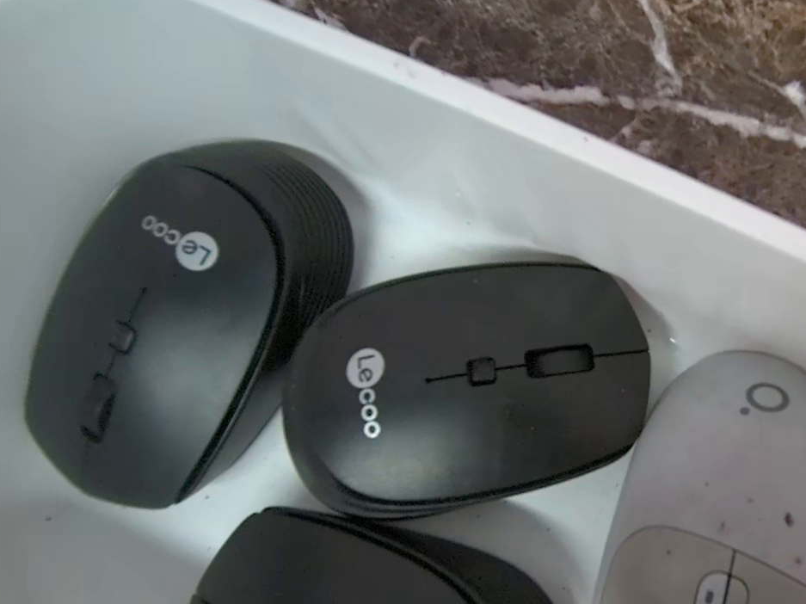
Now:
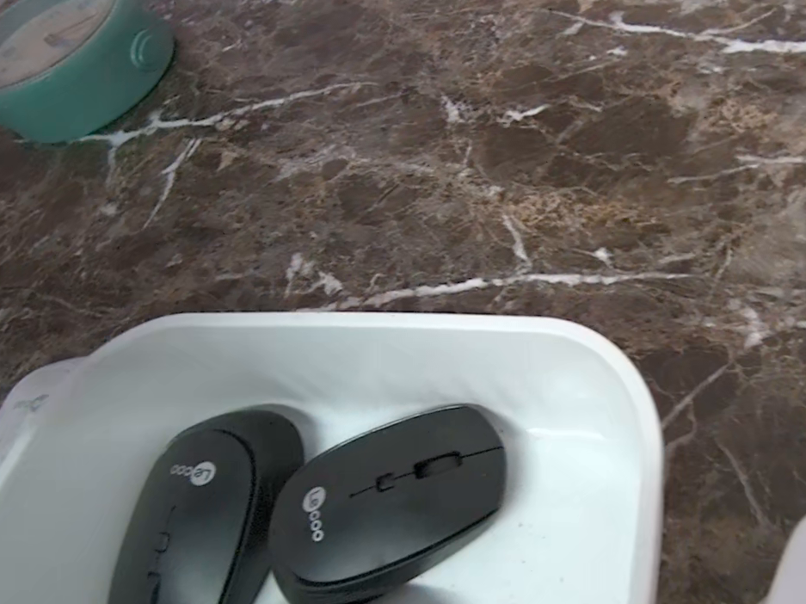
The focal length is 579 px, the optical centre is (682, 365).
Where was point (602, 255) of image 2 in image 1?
[795, 96]
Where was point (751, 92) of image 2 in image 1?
out of view
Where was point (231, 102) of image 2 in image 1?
out of view
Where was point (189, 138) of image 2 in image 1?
out of view
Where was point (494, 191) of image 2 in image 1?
out of view
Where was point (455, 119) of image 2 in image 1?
out of view
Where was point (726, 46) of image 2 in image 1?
out of view
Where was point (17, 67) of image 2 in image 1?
out of view
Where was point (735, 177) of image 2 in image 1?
out of view
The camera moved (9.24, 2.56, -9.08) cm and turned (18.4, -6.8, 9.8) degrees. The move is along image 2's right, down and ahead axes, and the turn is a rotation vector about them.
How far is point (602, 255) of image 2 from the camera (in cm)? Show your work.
In image 1: (795, 96)
Lens distortion: small, but non-square pixels can throw off triangulation
Depth by eye ≈ 29.4 cm
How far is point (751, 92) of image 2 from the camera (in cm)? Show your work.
In image 1: out of view, so can't triangulate
Depth by eye ≈ 32.6 cm
